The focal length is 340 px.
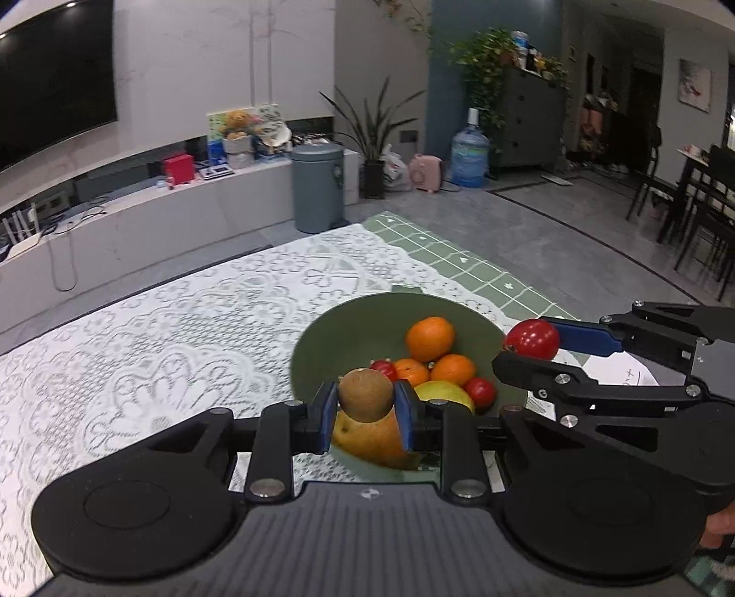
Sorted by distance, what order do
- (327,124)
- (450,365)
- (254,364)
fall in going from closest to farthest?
(450,365) < (254,364) < (327,124)

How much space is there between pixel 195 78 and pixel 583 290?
206.9 cm

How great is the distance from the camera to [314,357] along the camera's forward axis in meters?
0.31

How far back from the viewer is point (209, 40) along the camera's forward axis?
1.16m

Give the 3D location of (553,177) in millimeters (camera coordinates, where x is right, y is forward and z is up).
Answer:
(1854, 2905, 1302)

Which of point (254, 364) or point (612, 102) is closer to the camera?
point (254, 364)

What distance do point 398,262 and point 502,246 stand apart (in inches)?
46.91

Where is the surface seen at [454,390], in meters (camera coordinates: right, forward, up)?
(0.072, 0.279, -0.071)

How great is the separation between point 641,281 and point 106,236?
260.4 cm

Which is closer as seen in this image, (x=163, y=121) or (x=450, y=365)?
(x=450, y=365)

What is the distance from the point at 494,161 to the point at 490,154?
0.09m

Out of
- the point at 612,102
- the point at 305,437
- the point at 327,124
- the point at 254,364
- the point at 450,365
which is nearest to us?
the point at 305,437

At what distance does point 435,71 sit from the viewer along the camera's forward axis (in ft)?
6.56

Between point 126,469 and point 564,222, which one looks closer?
point 126,469

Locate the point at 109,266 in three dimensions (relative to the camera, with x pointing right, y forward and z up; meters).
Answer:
(-1.171, 1.217, 0.182)

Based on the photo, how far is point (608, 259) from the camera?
5.082 feet

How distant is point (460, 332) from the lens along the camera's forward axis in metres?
0.34

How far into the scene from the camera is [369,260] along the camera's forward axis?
0.57 meters

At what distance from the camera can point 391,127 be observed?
1744mm

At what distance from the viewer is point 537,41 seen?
233.9cm

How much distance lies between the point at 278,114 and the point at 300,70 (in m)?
0.30

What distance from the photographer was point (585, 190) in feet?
8.94

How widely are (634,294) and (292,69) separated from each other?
211.2cm
